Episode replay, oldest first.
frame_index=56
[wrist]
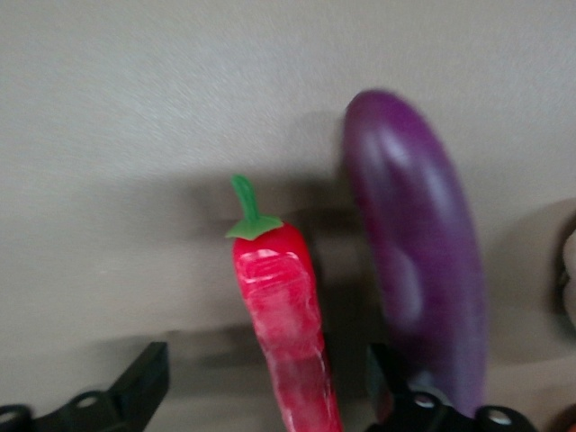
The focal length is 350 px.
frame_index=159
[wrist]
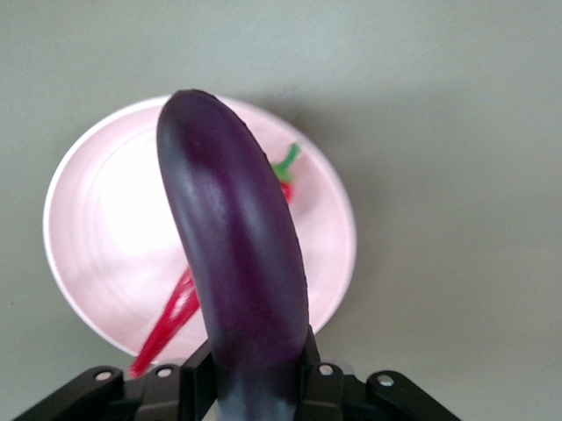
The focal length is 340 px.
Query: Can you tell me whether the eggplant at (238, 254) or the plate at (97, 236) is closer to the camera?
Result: eggplant
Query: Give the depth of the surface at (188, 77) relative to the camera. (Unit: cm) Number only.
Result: 20.8
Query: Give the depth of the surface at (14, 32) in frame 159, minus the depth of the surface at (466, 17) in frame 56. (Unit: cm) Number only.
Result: 5.3
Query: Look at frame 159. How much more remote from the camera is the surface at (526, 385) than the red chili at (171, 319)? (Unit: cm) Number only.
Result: 9.4
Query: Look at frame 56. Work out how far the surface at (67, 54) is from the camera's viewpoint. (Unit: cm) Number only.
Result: 13.3
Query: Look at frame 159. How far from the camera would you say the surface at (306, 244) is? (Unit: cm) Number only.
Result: 24.0
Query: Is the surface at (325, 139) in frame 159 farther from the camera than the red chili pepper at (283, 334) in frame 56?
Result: Yes.
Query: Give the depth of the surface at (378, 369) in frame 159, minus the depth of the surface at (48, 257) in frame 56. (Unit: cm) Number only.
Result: 14.8
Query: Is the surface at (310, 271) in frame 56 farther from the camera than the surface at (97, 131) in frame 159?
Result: No.
